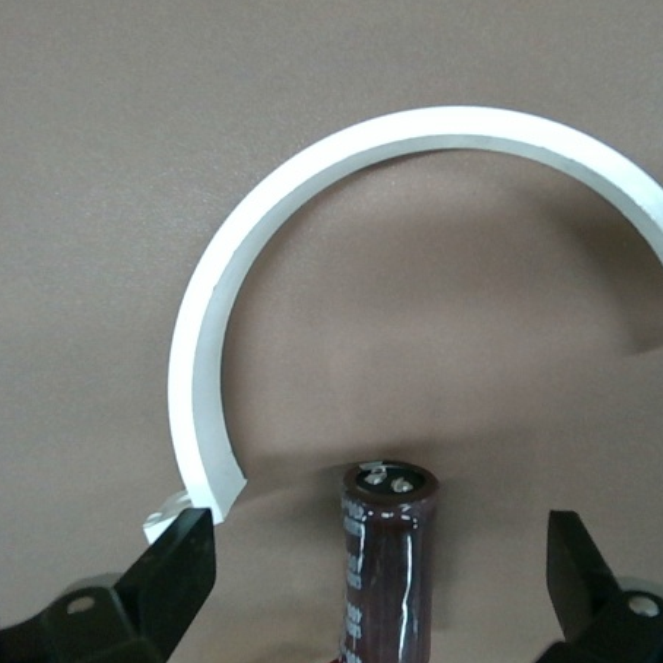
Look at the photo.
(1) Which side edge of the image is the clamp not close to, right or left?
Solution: left
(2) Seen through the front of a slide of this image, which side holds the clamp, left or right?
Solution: right
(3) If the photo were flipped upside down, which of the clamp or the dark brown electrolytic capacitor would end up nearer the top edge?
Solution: the dark brown electrolytic capacitor
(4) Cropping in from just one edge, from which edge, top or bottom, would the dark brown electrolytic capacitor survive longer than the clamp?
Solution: top
